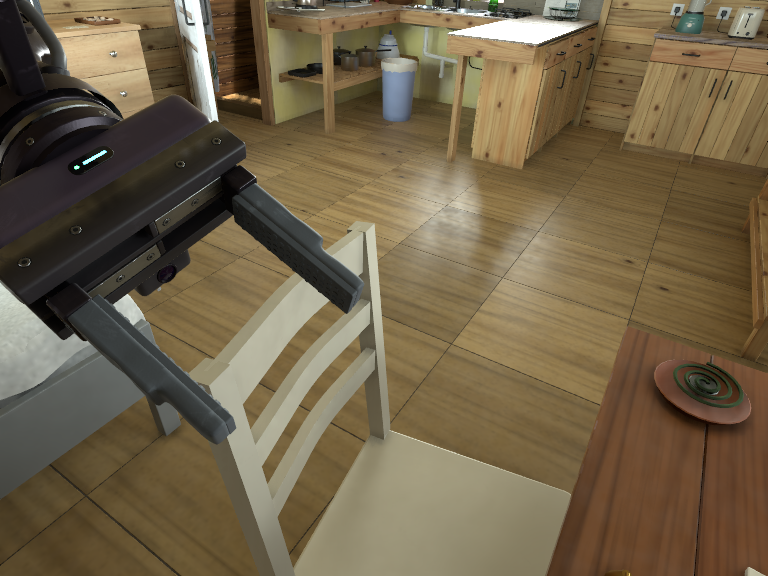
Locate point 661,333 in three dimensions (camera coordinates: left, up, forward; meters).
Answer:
(-1.209, -0.198, 2.094)

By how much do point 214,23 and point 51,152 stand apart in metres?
5.438

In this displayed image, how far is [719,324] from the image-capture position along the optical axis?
2.161m

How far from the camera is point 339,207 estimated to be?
9.870 ft

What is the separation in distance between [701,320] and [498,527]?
5.930 ft

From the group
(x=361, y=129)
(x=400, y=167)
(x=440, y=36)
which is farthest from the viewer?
(x=440, y=36)

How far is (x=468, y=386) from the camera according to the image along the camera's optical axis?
1.796 meters

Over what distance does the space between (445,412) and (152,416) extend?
100.4 centimetres

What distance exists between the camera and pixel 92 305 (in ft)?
0.616

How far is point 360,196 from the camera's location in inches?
124.18

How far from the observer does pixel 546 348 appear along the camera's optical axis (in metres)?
1.987

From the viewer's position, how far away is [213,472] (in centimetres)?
146.7

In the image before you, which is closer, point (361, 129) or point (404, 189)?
point (404, 189)

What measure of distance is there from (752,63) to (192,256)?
3.957m

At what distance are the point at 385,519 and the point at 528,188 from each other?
2894 mm

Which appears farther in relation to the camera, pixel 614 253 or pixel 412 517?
pixel 614 253

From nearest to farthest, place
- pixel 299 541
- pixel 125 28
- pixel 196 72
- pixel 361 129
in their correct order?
1. pixel 299 541
2. pixel 125 28
3. pixel 196 72
4. pixel 361 129

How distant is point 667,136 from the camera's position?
386.2 centimetres

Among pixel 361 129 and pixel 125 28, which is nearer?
pixel 125 28

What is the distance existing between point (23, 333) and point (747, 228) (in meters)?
3.539

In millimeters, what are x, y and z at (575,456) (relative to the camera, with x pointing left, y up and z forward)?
(-621, -547, 1559)

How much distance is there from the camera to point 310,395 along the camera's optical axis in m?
1.733

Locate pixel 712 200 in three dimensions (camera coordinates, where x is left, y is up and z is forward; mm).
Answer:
(-2256, 601, 3301)
